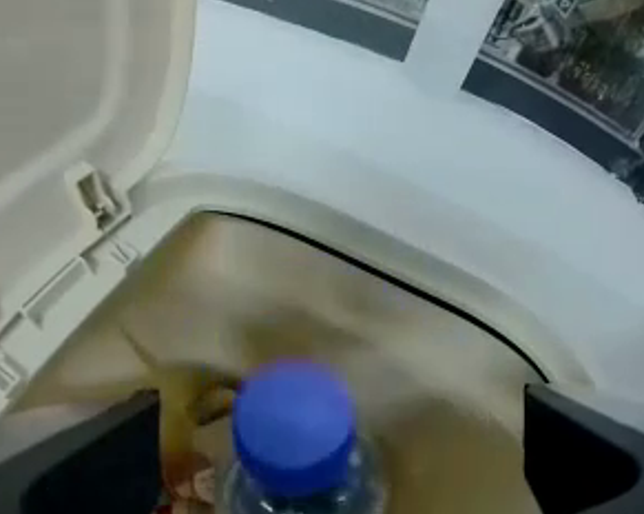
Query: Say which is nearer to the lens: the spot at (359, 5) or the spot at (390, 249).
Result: spot at (390, 249)
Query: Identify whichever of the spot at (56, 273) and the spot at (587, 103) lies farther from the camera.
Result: spot at (587, 103)
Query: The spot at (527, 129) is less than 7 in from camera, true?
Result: no
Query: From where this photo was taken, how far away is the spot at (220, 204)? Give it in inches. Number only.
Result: 6.3
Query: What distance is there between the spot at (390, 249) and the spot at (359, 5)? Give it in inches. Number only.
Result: 16.6
